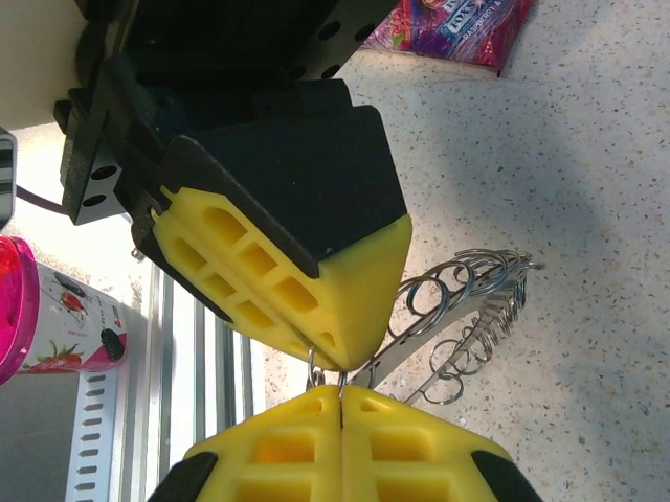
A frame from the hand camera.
Say the depth of the purple snack packet seen at [461, 26]. (in mm) Answer: 312 mm
Depth-wise, which is further back, the spot at [409, 24] or the spot at [481, 235]? Answer: The spot at [409, 24]
The spot at [426, 152] — depth, in mm? Answer: 312 mm
